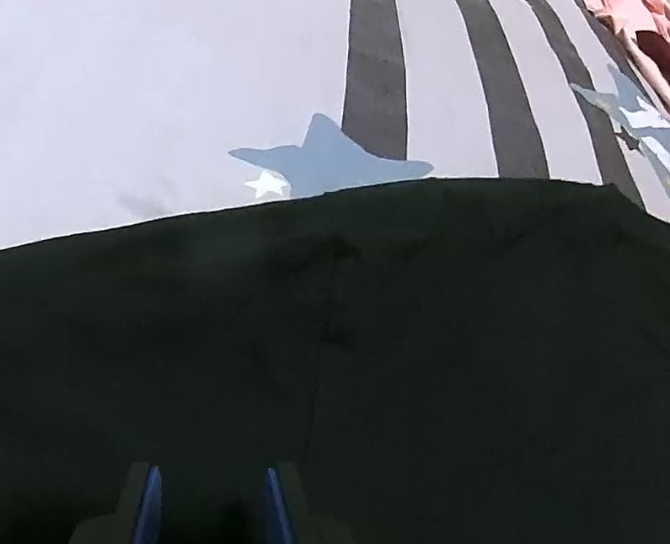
Question: is the camera less than 80 cm away from pixel 180,93
Write 1 for yes and 0 for no.
Answer: 1

Question: is the camera less than 10 cm away from pixel 492,332
Write 1 for yes and 0 for no.
Answer: 0

Question: is the camera less than 30 cm away from pixel 51,387
Write 1 for yes and 0 for no.
Answer: 1

Question: is the camera less than 80 cm away from pixel 376,18
Write 1 for yes and 0 for no.
Answer: 1

